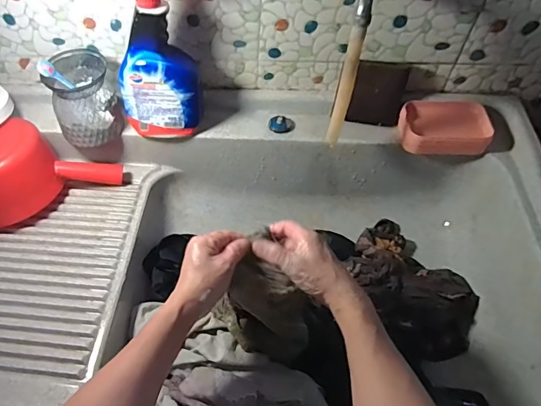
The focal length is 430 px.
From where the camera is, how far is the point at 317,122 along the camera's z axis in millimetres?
768

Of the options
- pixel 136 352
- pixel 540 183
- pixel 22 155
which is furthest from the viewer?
pixel 540 183

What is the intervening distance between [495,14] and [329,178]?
1.068ft

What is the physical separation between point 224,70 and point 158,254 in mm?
331

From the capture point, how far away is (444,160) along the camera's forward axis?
2.516 ft

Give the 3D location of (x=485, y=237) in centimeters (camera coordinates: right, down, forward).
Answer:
(32.4, 5.4, 73.8)

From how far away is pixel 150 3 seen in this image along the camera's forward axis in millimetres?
564

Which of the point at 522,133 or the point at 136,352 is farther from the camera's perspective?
the point at 522,133

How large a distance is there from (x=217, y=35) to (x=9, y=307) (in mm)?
511

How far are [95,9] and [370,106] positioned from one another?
0.460 meters

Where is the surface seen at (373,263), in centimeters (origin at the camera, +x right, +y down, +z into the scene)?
(15.6, 9.6, 72.1)

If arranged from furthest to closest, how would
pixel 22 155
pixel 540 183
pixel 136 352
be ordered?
pixel 540 183 → pixel 22 155 → pixel 136 352

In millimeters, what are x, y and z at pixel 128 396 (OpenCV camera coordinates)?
(-146, 197, 423)

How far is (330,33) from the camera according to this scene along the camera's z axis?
2.243 feet

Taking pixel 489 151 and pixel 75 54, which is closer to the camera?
pixel 75 54

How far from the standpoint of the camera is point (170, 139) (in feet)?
2.394

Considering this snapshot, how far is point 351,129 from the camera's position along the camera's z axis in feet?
2.511

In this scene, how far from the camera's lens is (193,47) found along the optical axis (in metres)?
0.696

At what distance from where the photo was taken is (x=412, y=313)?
0.679m

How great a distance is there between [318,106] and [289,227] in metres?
0.291

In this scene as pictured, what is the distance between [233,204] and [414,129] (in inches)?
13.18

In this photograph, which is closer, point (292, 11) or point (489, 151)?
point (292, 11)

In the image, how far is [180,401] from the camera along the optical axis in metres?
0.561
